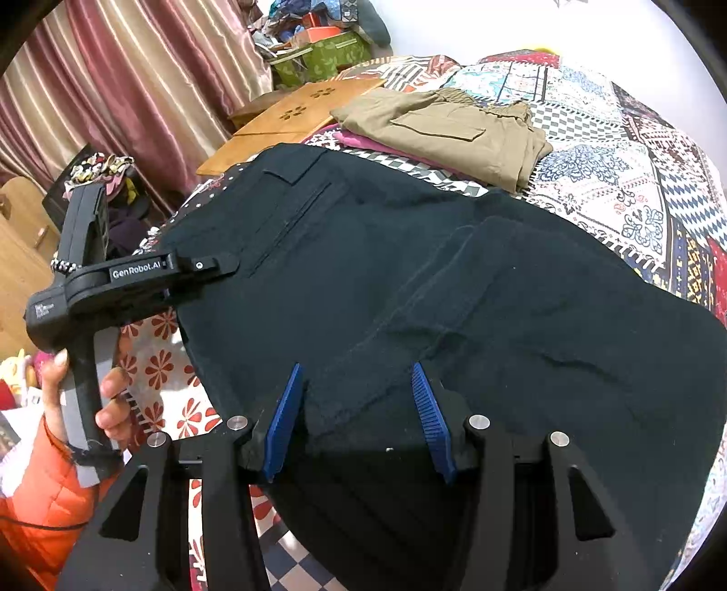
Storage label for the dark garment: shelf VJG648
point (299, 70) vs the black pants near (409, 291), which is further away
Point (299, 70)
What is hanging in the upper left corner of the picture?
A striped curtain
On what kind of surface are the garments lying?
The garments are lying on a patterned, patchwork-style fabric cover.
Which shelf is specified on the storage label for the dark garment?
The storage label specifies shelf VJG648.
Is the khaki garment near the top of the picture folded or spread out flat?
Folded
